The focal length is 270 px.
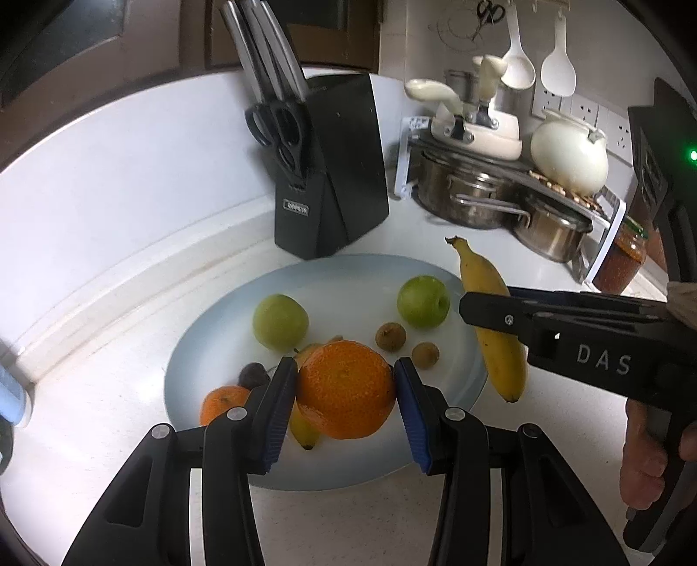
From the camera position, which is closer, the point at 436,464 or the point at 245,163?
the point at 436,464

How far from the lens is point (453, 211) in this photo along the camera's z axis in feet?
1.381

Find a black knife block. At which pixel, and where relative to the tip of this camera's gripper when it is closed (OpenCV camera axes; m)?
(331,174), offset (-0.014, -0.165, 0.136)

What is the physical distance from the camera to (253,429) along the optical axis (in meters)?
0.070

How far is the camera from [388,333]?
224 millimetres

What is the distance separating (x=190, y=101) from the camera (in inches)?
7.80

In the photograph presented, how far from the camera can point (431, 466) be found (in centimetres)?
6.1

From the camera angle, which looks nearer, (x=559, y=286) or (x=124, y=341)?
(x=124, y=341)

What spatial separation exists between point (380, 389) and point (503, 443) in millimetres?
52

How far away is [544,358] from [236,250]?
0.361 metres

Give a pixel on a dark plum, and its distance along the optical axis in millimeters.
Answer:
(253,375), 188 millimeters

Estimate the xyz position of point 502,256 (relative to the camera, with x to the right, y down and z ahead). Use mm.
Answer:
(249, -62, 370)

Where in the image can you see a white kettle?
(569, 157)

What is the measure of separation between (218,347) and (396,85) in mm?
522

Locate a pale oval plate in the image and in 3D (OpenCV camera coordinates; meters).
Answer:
(209, 344), at (-0.125, 0.045, 0.222)

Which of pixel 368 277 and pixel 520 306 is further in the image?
pixel 368 277

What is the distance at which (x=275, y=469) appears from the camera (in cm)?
14.8

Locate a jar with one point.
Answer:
(621, 261)

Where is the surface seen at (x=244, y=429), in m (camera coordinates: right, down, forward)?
(-0.030, 0.040, 0.068)

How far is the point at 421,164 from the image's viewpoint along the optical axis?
1.435ft

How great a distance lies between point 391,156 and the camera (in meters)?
0.488

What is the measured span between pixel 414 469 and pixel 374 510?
4.3 centimetres
